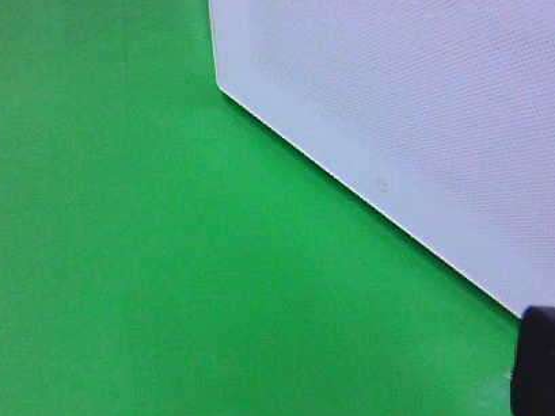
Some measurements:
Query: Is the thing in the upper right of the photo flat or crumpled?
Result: Flat
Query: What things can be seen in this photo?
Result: A white panel with a dotted area, a plain green surface, and a dark gripper part at the lower right edge.
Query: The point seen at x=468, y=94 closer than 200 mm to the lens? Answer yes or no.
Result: no
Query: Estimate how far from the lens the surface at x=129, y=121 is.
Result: around 521 mm
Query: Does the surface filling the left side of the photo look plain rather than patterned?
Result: Yes, it looks plain.
